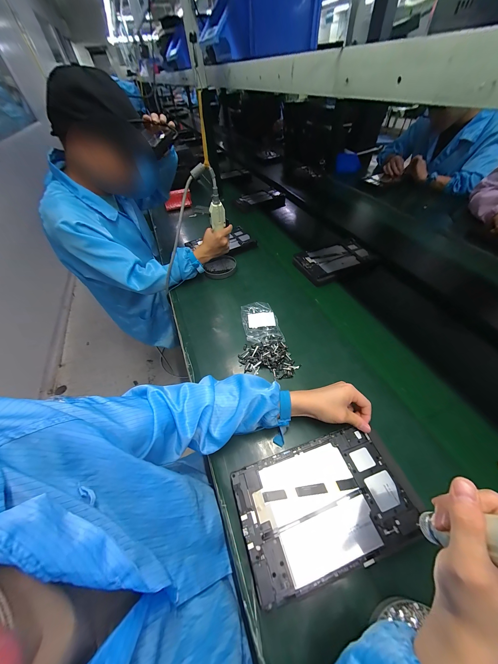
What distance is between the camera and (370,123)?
4.201ft

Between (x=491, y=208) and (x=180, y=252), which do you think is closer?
(x=180, y=252)

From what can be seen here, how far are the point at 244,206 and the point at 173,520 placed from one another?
1178mm

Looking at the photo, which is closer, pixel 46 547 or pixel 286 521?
pixel 46 547

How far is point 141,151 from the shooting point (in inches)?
27.07

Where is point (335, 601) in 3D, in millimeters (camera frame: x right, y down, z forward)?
(112, 350, 285)

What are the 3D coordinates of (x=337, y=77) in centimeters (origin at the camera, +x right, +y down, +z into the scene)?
(13.7, -39.5, 34.1)

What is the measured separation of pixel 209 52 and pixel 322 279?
0.960m

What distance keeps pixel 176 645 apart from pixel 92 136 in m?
0.989

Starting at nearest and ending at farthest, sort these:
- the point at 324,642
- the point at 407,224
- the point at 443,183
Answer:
the point at 324,642 < the point at 443,183 < the point at 407,224

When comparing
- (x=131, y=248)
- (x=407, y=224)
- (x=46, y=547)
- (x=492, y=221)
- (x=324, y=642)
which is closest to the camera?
(x=46, y=547)

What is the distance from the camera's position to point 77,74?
46.5cm

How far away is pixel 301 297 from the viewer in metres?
0.670

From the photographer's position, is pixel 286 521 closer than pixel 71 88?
Yes

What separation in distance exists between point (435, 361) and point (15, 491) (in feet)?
3.188

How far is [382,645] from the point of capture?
0.187 metres

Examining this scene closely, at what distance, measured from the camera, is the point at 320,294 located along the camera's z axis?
66.8 centimetres

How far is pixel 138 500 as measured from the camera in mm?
276

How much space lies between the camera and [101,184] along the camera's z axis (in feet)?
2.355

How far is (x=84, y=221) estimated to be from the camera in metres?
0.590

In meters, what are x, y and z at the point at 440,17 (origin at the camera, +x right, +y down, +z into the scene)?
(0.198, -0.326, 0.228)

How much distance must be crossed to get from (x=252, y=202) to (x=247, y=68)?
1.748 feet

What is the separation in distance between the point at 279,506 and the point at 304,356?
11.52 inches
